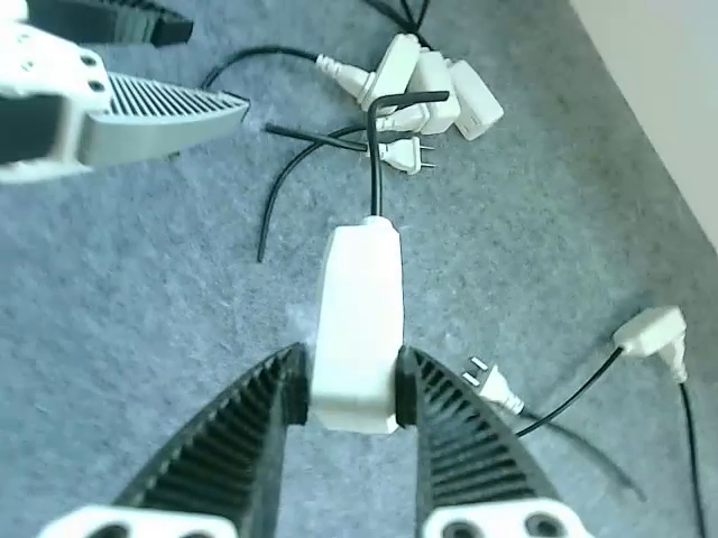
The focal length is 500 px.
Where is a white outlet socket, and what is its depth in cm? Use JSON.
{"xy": [359, 319], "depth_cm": 13.8}
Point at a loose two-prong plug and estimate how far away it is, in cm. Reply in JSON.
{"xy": [404, 157], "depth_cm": 33.7}
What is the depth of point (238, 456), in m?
0.089
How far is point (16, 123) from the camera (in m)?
0.151
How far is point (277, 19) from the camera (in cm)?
33.4
